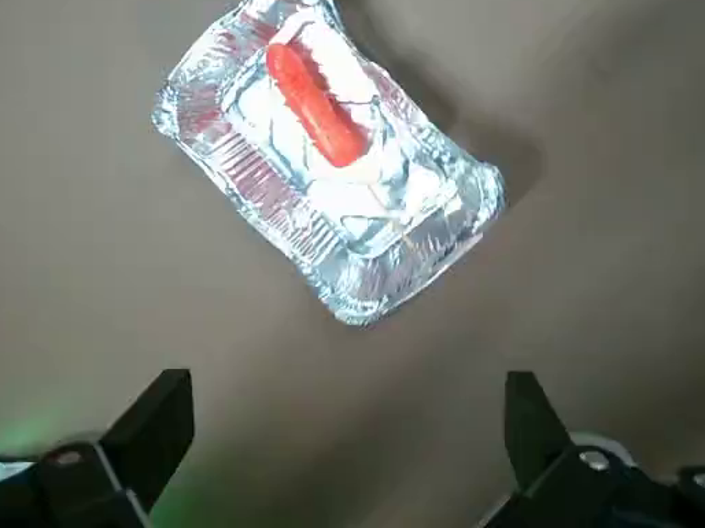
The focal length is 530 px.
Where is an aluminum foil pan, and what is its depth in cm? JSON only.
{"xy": [331, 200], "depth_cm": 41.1}
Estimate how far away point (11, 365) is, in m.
0.530
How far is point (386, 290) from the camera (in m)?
0.390
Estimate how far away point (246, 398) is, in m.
0.491
